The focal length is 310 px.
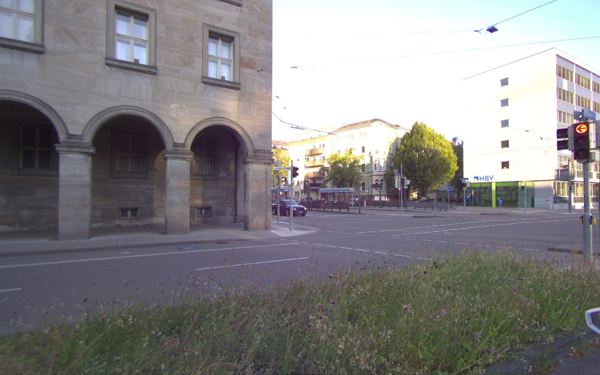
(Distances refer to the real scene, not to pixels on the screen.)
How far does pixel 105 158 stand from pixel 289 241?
1002 cm

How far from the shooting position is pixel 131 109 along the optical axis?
12.3 metres

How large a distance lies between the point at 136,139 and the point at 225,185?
5.04 meters

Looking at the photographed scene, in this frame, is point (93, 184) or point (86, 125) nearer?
point (86, 125)

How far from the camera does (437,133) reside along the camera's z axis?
57586 millimetres

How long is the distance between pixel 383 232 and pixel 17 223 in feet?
52.6

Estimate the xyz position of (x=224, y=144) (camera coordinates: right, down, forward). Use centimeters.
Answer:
(-445, -252, 1771)

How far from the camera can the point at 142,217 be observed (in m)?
15.5

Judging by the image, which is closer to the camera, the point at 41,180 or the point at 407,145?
the point at 41,180

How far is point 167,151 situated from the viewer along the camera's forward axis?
12860 mm

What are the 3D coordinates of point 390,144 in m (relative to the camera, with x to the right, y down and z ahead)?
(18.98, -9.40, 66.33)

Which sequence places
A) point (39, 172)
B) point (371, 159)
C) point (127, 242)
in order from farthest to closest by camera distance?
point (371, 159), point (39, 172), point (127, 242)

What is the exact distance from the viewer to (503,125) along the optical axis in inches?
1998

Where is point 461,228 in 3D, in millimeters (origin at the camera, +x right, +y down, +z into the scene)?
(7972, 1872, 15453)

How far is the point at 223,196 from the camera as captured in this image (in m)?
17.6

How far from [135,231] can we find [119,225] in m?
2.46

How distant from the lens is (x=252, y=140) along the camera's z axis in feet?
48.9

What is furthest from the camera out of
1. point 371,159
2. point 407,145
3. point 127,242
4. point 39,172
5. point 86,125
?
point 371,159

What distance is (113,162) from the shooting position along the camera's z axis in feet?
48.9

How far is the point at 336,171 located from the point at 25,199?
53.9m

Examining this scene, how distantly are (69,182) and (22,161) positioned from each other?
4301 mm

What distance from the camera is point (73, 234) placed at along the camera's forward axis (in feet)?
37.1
